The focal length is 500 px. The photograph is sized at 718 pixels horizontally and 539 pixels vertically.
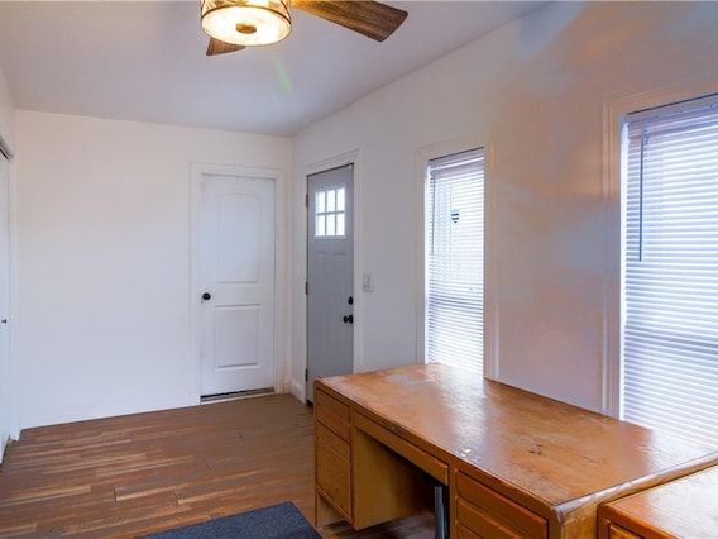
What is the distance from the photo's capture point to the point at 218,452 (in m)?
3.40

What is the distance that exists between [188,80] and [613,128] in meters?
2.50

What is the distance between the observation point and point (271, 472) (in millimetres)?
3092

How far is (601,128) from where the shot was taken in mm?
1932

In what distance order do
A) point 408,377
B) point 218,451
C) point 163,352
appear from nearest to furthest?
point 408,377, point 218,451, point 163,352

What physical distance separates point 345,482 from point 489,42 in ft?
7.29

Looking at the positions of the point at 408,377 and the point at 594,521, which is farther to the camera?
the point at 408,377

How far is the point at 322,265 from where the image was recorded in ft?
13.7

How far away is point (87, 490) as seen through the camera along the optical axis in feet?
9.39

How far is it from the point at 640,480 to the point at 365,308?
2.31 meters

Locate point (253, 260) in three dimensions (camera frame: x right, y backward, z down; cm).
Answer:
(-100, -468, -9)

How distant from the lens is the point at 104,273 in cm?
408

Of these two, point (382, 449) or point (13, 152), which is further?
point (13, 152)

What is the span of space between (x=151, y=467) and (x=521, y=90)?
3079 mm

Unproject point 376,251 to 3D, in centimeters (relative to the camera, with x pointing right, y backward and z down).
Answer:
(12, -339, -13)

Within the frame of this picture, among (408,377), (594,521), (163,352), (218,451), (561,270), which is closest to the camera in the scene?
(594,521)

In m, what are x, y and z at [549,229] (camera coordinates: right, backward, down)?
(0.83, -2.15, -0.17)

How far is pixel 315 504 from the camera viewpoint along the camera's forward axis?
253 cm

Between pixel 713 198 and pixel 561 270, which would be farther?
pixel 561 270

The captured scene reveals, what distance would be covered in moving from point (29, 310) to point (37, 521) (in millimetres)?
1869

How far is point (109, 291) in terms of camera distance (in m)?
4.10

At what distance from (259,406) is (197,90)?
2.66 metres

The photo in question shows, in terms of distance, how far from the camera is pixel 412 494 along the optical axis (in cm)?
242
